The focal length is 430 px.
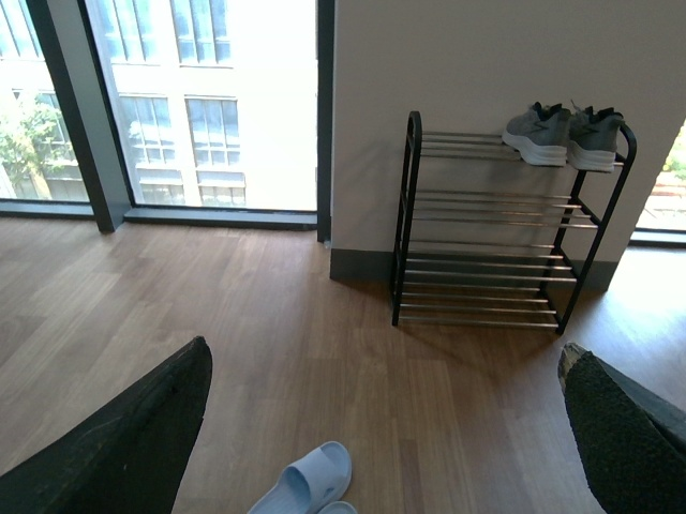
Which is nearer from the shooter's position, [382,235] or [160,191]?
[382,235]

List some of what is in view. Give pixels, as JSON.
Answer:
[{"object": "rack", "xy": [494, 230]}]

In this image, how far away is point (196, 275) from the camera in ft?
4.354

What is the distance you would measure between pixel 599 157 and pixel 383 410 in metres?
0.690

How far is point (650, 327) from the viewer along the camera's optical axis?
3.660ft

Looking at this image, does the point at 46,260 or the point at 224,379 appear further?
the point at 46,260

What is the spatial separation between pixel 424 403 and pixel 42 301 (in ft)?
3.588

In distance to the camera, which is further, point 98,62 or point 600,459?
point 98,62

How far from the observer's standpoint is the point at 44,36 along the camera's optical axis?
132.0 cm

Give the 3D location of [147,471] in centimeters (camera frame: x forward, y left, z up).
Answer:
(7.5, 3.4, -3.7)

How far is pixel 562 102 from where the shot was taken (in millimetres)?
1053

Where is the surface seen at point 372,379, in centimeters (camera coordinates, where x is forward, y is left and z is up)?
(96.6, -6.9, -26.5)

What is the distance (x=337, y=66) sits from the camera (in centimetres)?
100.5

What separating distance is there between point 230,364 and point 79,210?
1184mm

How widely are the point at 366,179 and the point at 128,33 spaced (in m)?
1.047

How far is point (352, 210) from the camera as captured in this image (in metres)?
1.220

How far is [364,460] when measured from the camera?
0.805m

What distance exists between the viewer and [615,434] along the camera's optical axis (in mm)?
80
